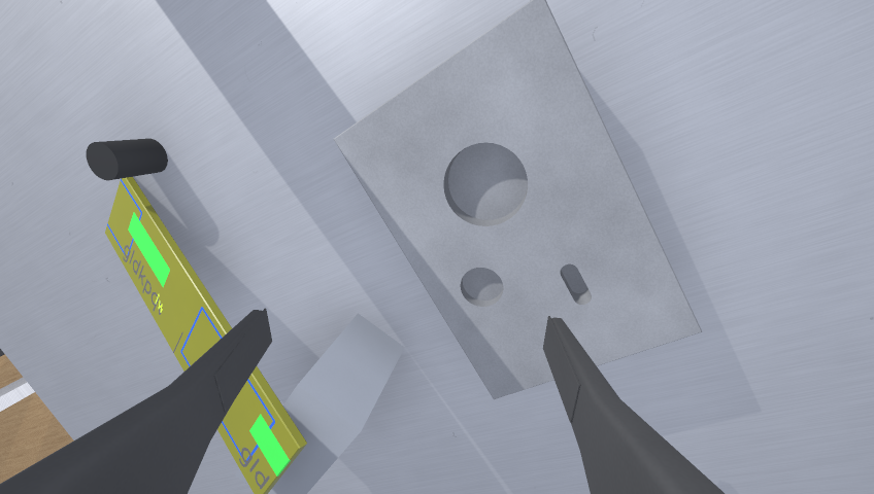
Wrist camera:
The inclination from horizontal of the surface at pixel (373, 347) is 90°.
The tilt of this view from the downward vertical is 23°.
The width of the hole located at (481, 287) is 1.9 centimetres.
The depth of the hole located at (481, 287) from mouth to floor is 0.6 centimetres.
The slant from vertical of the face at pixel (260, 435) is 68°.
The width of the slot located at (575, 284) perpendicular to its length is 0.7 centimetres.
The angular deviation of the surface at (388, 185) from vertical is 90°.
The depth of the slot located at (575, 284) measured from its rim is 1.1 centimetres.
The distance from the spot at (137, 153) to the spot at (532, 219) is 22.0 centimetres.
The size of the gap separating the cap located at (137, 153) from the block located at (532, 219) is 13.2 centimetres.
